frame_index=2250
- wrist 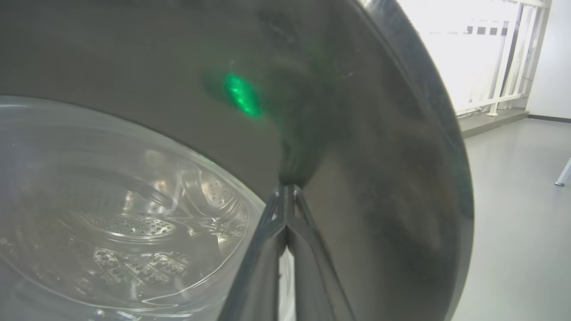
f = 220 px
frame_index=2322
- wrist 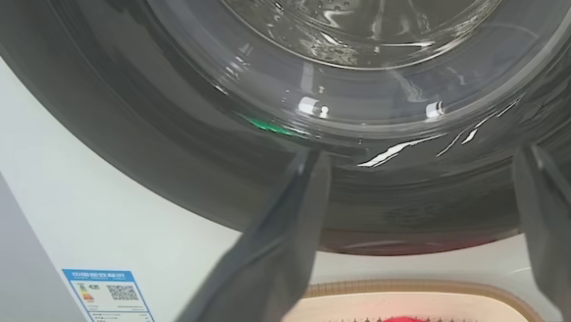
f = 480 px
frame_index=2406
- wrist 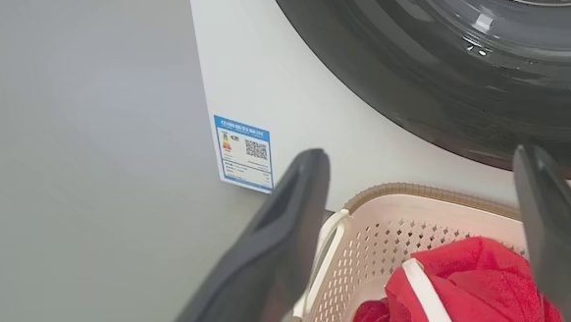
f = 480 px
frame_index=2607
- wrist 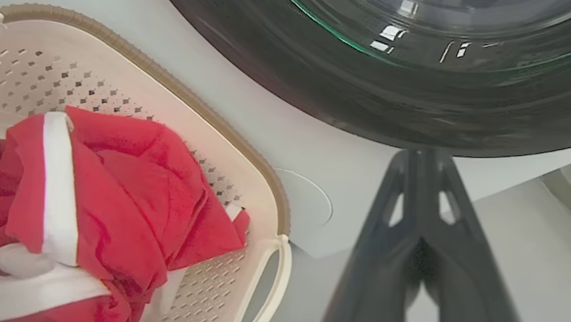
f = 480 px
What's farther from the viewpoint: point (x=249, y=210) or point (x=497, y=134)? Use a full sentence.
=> Between point (x=249, y=210) and point (x=497, y=134), the greater distance from the camera belongs to point (x=249, y=210).
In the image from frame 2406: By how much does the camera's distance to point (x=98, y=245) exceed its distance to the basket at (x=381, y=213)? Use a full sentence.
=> Measured from the camera, point (x=98, y=245) sits behind the basket at (x=381, y=213) by 9 cm.
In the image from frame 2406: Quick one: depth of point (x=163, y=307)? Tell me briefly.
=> The distance from the camera to point (x=163, y=307) is 55 cm.
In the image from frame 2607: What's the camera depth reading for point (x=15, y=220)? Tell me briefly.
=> The depth of point (x=15, y=220) is 39 cm.
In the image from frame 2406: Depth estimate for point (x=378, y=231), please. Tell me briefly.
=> The camera sees point (x=378, y=231) at a depth of 53 cm.
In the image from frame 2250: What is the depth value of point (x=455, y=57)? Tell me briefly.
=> The depth of point (x=455, y=57) is 135 cm.
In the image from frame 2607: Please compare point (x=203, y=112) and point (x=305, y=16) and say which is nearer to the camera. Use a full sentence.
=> Of point (x=203, y=112) and point (x=305, y=16), the one in front from the camera's view is point (x=305, y=16).
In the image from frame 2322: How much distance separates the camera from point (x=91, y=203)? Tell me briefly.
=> Along the camera's viewing axis, point (x=91, y=203) is 48 cm out.
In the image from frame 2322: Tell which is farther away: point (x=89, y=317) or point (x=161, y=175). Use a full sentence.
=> Between point (x=89, y=317) and point (x=161, y=175), the object deeper in the scene is point (x=89, y=317).
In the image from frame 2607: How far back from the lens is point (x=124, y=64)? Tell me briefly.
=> Along the camera's viewing axis, point (x=124, y=64) is 48 cm out.
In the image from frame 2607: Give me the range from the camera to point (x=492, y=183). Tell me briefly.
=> In camera coordinates, point (x=492, y=183) has a depth of 44 cm.
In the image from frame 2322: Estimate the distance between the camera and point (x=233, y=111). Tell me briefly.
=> Measured from the camera, point (x=233, y=111) is 42 cm away.
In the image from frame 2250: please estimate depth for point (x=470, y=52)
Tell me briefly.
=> The picture puts point (x=470, y=52) at a depth of 137 cm.
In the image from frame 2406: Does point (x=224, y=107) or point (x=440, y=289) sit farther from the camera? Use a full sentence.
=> Out of point (x=224, y=107) and point (x=440, y=289), the one further from the camera is point (x=224, y=107).
